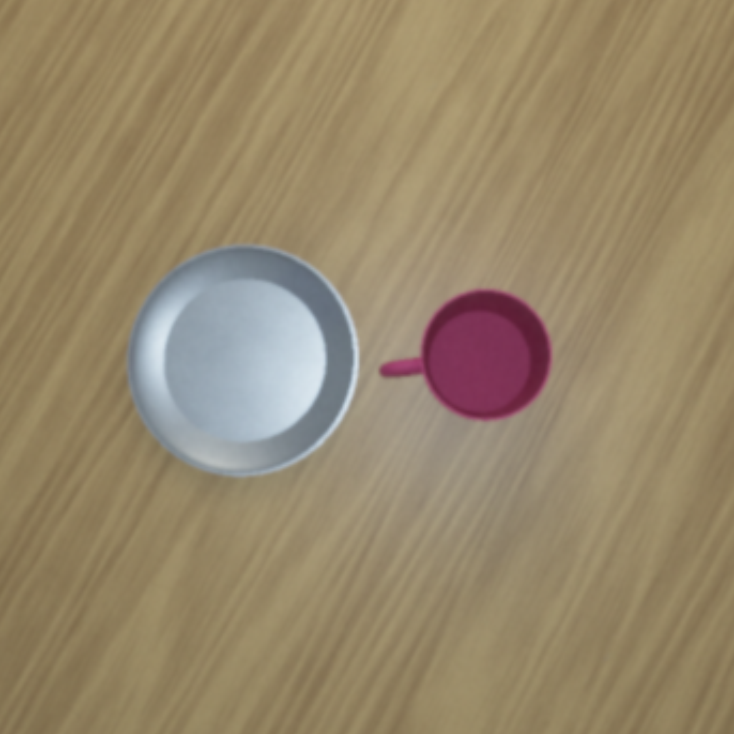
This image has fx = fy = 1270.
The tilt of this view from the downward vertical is 4°.
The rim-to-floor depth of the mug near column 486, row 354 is 3.3 inches.
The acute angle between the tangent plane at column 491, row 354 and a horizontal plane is 0°.
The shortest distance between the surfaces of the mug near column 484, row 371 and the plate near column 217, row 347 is 1.0 inches.
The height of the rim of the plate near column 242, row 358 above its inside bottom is 0.4 inches.
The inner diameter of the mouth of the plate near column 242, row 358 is 6.5 inches.
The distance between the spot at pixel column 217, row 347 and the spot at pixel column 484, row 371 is 7.9 inches.
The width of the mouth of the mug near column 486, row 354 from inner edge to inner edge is 3.4 inches.
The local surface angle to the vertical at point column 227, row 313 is 90°.
